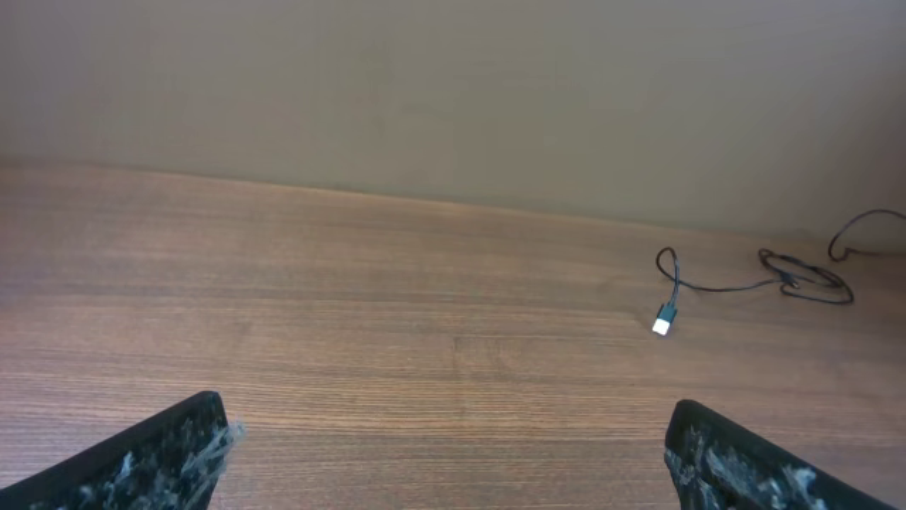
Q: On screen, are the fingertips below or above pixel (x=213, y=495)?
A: above
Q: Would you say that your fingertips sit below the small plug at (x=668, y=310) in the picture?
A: yes
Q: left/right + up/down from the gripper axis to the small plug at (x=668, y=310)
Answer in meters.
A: 0.212 m right, 0.175 m down
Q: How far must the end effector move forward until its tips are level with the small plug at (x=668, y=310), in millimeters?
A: 313 mm
